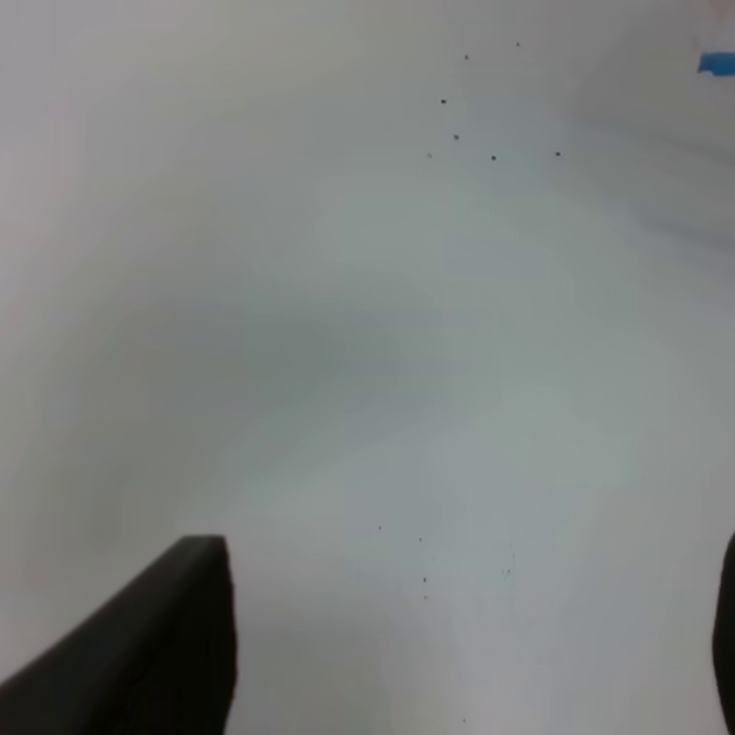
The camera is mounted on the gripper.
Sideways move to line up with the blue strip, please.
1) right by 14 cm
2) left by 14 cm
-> 1
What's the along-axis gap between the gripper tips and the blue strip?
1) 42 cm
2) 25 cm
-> 1
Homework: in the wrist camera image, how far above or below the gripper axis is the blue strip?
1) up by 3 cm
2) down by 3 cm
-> 1
